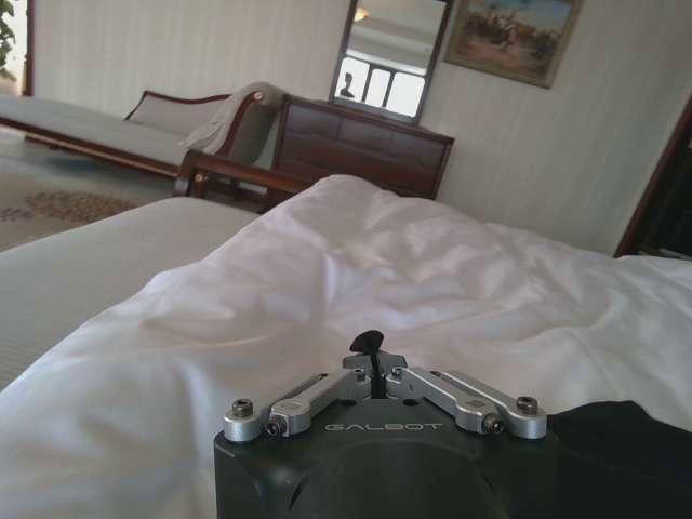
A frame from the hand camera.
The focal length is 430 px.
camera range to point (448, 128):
323 centimeters
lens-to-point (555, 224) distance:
338 centimeters
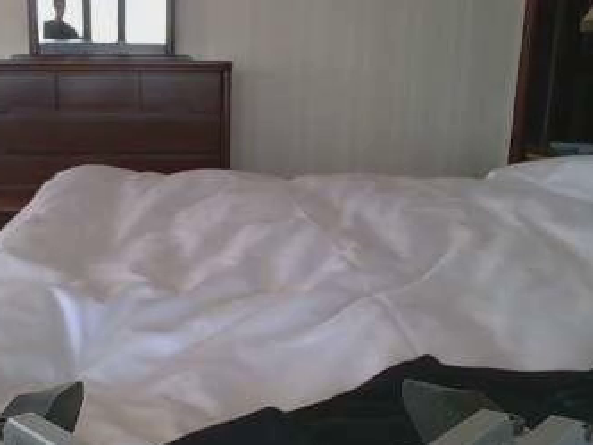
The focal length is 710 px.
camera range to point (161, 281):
81 centimeters
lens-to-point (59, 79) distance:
291 centimeters
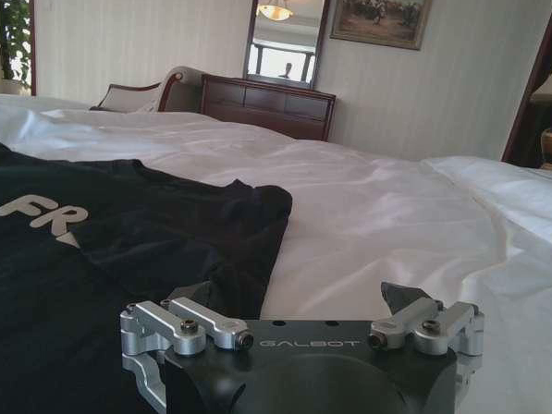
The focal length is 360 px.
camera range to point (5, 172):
42 centimeters
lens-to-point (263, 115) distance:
309 centimeters
